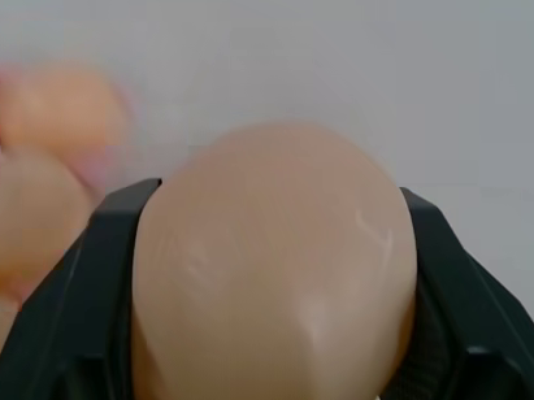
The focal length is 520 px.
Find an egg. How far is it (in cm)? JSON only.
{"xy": [277, 260], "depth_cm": 6.0}
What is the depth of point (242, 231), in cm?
6.2
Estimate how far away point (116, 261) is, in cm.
6.5
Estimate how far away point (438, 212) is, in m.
0.08
